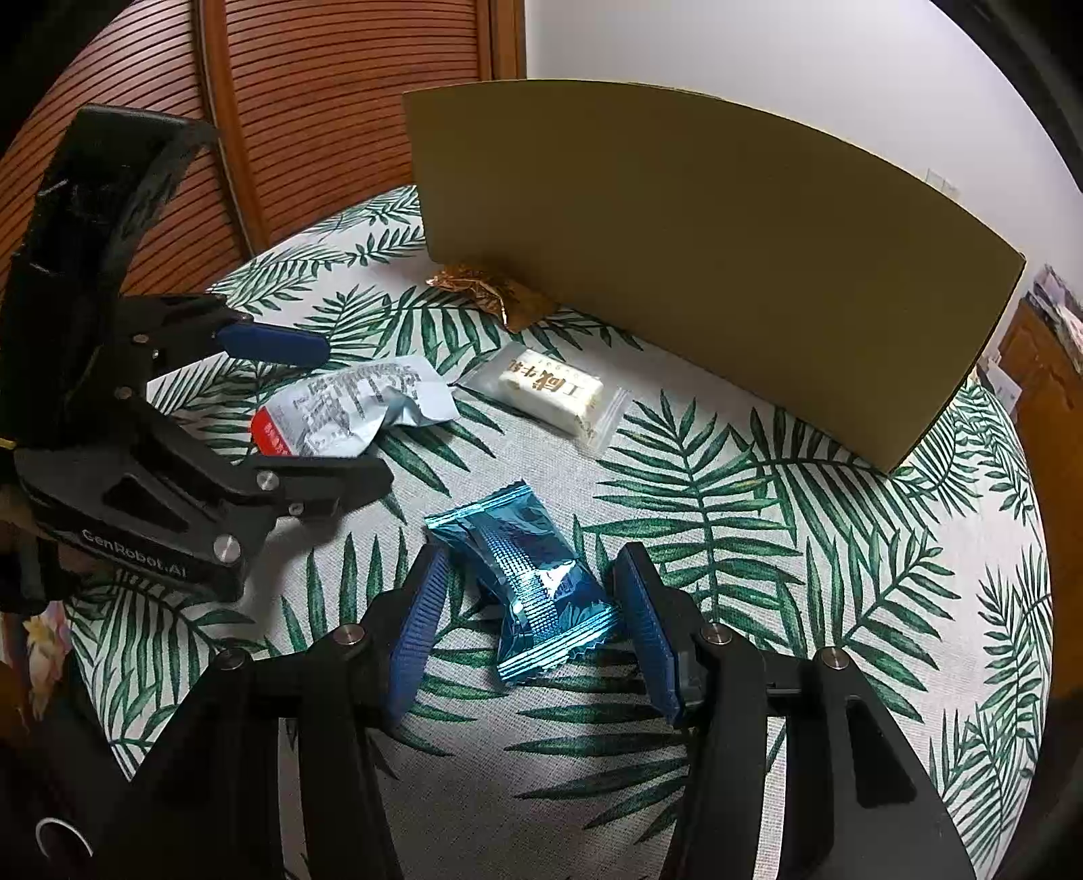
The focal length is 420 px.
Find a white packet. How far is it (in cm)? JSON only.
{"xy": [520, 377], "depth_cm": 16.3}
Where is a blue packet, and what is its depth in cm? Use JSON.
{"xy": [558, 612], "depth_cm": 10.8}
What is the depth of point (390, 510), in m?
0.141
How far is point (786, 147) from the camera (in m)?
0.092
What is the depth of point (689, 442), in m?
0.159
